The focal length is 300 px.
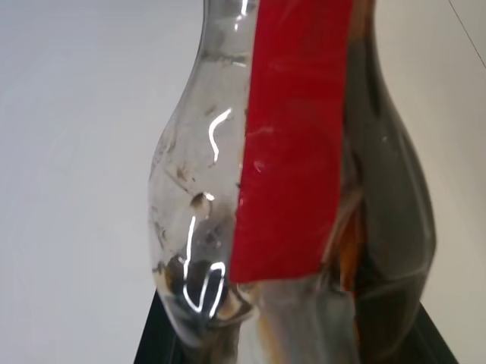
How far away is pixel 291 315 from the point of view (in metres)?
0.059

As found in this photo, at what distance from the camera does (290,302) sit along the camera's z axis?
6.0 cm

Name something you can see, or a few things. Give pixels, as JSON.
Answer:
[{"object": "red label strip", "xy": [292, 136]}]

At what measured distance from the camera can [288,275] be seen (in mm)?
86

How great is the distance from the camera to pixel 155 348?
6.1cm

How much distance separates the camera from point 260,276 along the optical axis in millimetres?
84

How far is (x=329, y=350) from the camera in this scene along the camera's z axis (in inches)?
2.36

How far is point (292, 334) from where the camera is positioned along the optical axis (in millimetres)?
60

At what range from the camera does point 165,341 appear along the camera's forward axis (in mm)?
60
